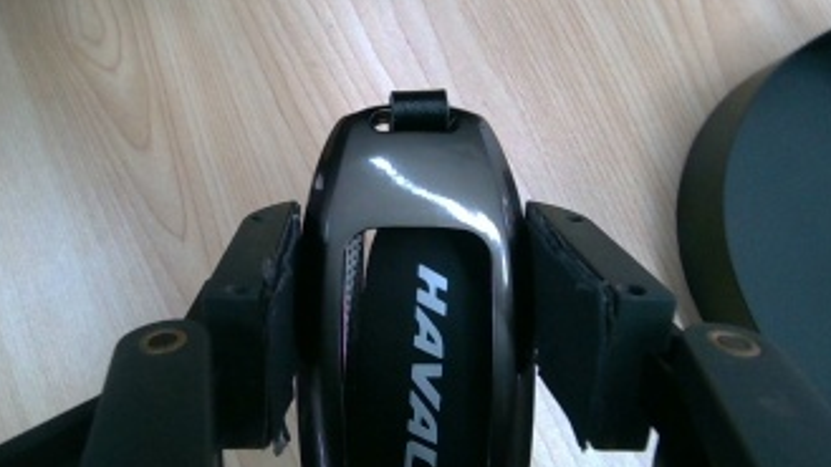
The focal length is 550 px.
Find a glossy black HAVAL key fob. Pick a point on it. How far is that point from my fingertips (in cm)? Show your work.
Where the fingertips would meet: at (408, 246), depth: about 11.2 cm
Glossy black HAVAL key fob: at (415, 372), depth: about 8.2 cm
Ahead = object depth - fingertip depth = 8.2 - 11.2 = -3.0 cm
Right of the fingertips: about -0.1 cm
Down from the fingertips: about 1.7 cm
Straight-line distance = sqrt(ahead^2 + right^2 + down^2) = sqrt((-3.0)^2 + (-0.1)^2 + 1.7^2) = 3.4 cm
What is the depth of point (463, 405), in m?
0.081
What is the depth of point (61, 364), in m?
0.207
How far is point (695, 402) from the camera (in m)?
0.059
